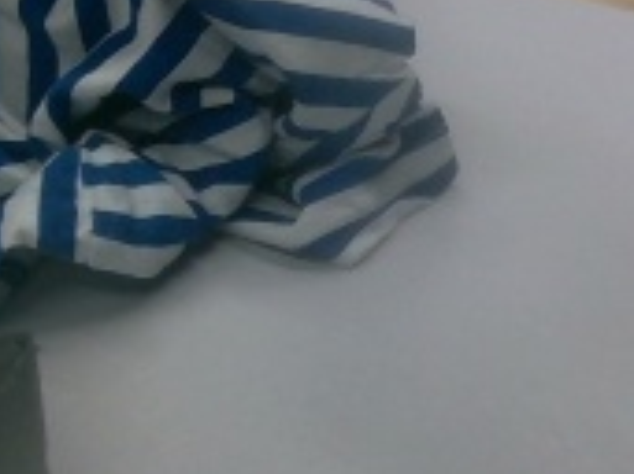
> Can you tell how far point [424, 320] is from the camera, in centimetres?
The depth is 21 cm.
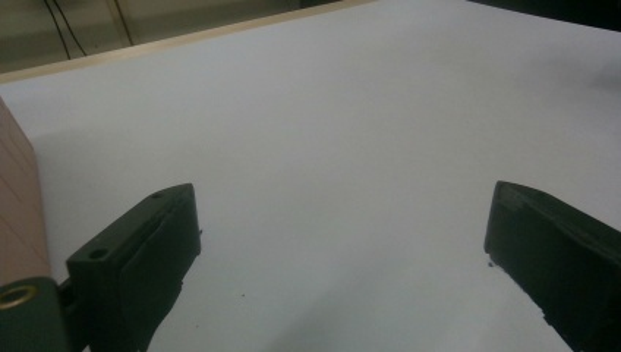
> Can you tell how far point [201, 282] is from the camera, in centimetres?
The depth is 16 cm.
